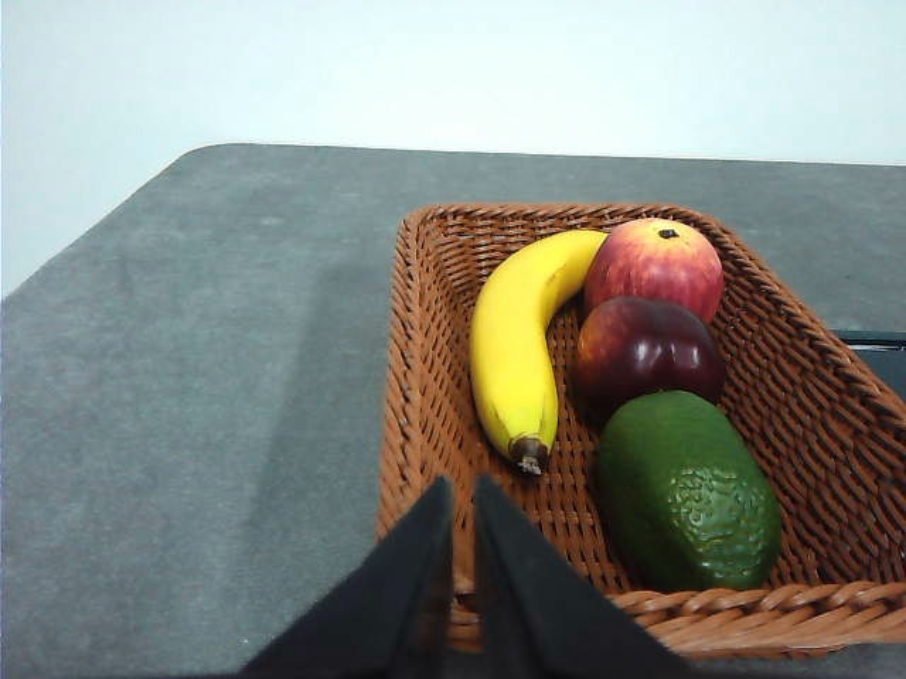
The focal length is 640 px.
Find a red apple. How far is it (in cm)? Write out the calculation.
Pixel: (654, 263)
Edge pixels: (594, 261), (722, 274)
Apparent span = sqrt((722 - 594)^2 + (274 - 261)^2) = 129 px
Real span: about 6.4 cm
Distance = focal length * real span / apparent span = 640 * 6.4 / 129 = 31.8 cm
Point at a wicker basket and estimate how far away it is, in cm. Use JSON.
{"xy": [426, 410], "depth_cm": 24.7}
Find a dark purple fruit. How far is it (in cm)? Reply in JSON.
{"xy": [647, 352], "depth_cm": 27.0}
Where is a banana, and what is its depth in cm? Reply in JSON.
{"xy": [517, 347], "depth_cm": 28.9}
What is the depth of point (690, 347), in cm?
27.2
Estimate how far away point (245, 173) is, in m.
0.616
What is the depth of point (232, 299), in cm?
41.1
